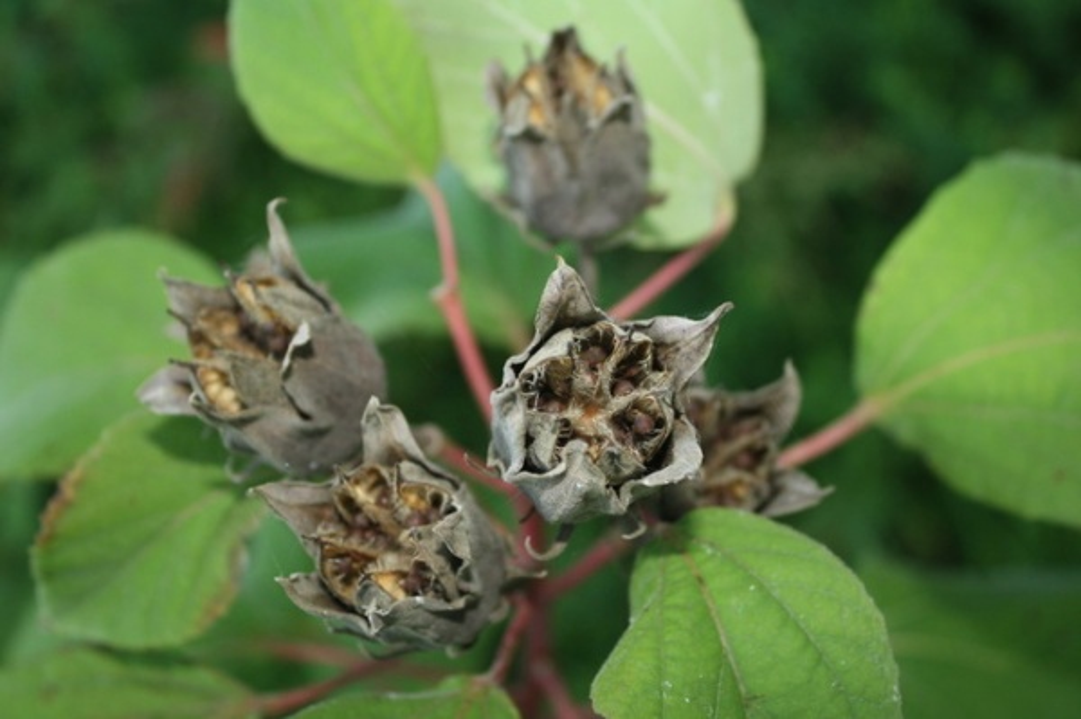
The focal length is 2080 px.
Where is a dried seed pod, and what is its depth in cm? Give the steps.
Pixel: (272, 363)
Endpoints: (179, 280), (355, 456)
Apparent span = √((355 - 179)² + (456 - 280)²) = 249 px
Actual span ≈ 2.7 cm
Distance = focal length · actual span / apparent span = 2080 · 2.7 / 249 = 22.6 cm
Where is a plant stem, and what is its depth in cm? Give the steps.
Pixel: (454, 300)
Endpoints: (426, 177), (487, 420)
Apparent span = √((487 - 426)² + (420 - 177)²) = 251 px
Actual span ≈ 3.1 cm
Distance = focal length · actual span / apparent span = 2080 · 3.1 / 251 = 25.7 cm
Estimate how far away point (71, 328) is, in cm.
27.7
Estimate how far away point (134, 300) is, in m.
0.280
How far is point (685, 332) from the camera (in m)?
0.202
